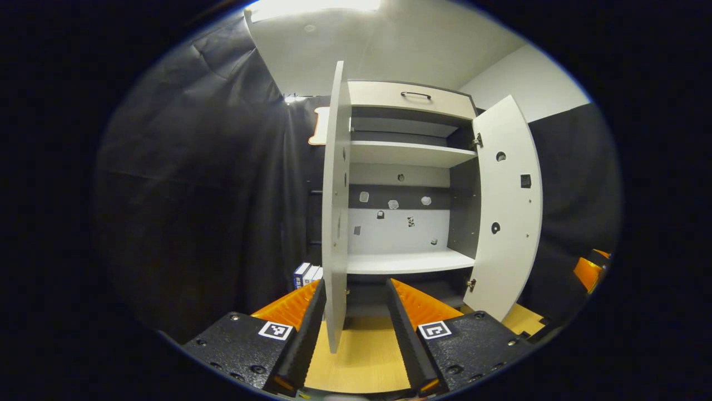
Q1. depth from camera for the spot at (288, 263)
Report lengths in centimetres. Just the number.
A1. 92.8

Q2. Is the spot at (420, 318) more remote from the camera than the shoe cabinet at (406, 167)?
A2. No

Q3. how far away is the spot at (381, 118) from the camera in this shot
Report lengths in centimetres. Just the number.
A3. 61.3

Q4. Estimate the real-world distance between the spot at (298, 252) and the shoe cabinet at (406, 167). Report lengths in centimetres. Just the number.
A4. 78.1

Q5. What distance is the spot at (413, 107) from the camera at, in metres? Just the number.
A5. 0.501

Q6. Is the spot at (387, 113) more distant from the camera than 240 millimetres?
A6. Yes

